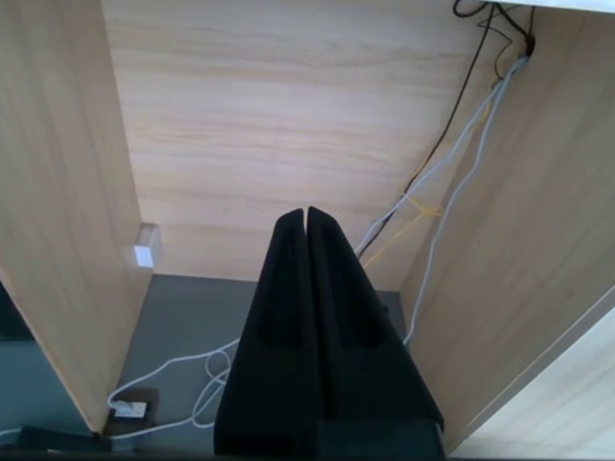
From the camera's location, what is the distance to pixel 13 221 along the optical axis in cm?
55.0

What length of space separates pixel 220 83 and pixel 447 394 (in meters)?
0.81

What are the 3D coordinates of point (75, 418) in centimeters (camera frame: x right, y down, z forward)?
(-52.4, 42.6, 94.3)

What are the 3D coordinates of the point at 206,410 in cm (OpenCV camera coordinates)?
(-24.0, 42.9, 101.3)

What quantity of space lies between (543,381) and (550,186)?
0.31 m

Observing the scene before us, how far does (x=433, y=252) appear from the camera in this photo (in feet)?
3.54

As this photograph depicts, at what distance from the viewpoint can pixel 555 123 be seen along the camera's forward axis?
705 mm

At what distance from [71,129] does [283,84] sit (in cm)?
39.7

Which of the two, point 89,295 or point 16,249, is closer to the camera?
point 16,249

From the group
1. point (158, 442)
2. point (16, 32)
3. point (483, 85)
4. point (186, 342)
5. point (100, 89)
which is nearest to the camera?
point (16, 32)

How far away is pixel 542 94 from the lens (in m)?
0.74

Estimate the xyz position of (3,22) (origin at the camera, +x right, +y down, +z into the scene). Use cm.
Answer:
(-36.1, -24.7, 50.0)

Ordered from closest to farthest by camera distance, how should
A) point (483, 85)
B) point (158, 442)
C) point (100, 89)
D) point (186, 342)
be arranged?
point (100, 89) < point (483, 85) < point (158, 442) < point (186, 342)

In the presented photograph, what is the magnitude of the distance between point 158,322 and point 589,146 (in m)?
1.00

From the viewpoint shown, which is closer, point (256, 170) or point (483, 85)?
point (483, 85)

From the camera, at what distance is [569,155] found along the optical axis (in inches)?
26.40

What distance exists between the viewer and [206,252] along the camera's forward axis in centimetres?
118.9

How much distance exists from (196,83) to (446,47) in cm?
47.3

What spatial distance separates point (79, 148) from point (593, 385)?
3.009ft

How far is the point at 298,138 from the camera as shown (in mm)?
947

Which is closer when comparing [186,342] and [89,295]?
[89,295]

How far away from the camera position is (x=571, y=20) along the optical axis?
69.9 centimetres

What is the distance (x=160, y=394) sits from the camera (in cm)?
101.8
